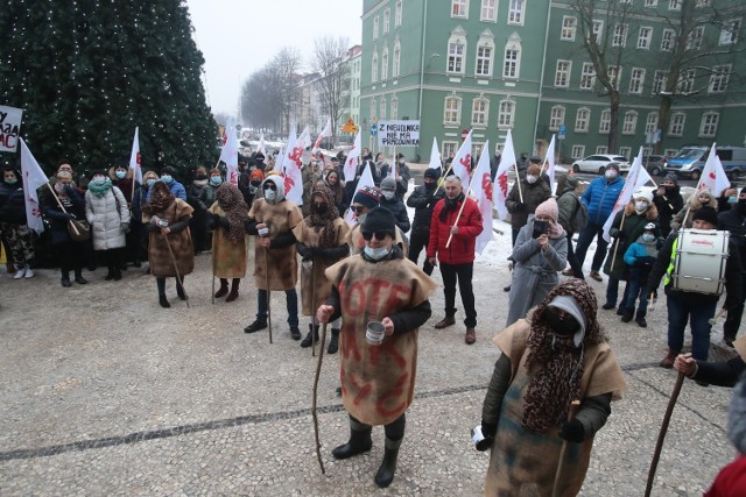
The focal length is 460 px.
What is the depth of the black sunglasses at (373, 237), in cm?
301.0
